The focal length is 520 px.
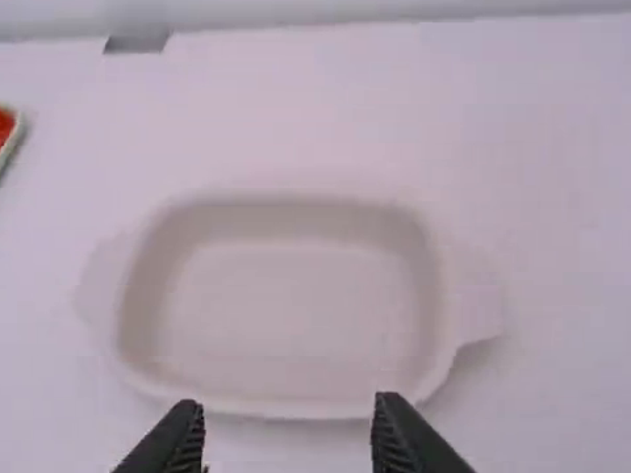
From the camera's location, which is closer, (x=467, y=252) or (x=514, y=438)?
(x=514, y=438)

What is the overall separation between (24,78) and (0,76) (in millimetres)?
28

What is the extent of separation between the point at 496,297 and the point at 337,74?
260mm

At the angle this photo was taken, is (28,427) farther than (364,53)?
No

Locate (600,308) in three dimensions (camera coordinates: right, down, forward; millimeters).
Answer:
(171, 43, 318)

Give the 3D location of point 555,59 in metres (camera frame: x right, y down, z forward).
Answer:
(0.211, -0.156, 0.464)

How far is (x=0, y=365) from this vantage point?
0.314 m

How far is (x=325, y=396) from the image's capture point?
0.292m

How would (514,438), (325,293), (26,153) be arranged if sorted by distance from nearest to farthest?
(514,438) < (325,293) < (26,153)

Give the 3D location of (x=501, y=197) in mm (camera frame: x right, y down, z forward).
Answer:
(132, -28, 373)

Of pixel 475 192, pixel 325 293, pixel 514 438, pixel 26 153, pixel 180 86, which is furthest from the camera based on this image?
pixel 180 86

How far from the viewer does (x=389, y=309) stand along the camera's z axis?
1.057 feet

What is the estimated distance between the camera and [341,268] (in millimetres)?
343

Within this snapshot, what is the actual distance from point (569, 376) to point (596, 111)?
0.234 m

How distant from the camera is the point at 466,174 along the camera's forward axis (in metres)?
0.388

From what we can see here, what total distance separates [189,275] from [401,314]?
14.2cm

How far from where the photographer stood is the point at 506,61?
0.467 m

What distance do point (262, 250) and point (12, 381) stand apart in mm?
178

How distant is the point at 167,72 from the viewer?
0.489m

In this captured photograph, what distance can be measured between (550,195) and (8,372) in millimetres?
381

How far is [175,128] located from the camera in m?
0.439

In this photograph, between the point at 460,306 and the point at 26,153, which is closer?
the point at 460,306

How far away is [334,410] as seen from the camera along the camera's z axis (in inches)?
9.99
